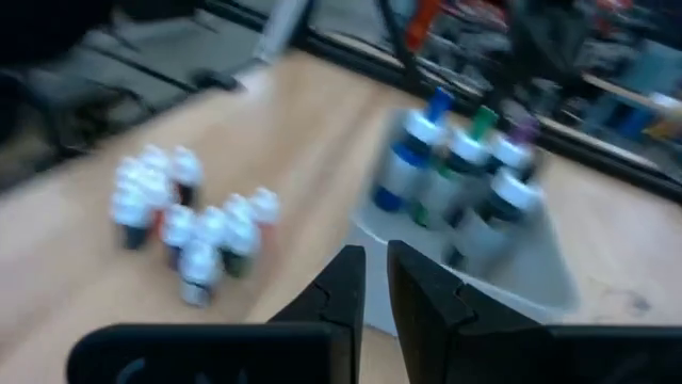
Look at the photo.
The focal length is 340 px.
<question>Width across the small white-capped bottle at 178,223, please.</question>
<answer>approximately 1.7 cm</answer>
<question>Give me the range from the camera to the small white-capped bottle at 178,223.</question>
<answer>approximately 20.4 cm</answer>
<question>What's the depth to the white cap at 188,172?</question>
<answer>approximately 25.0 cm</answer>
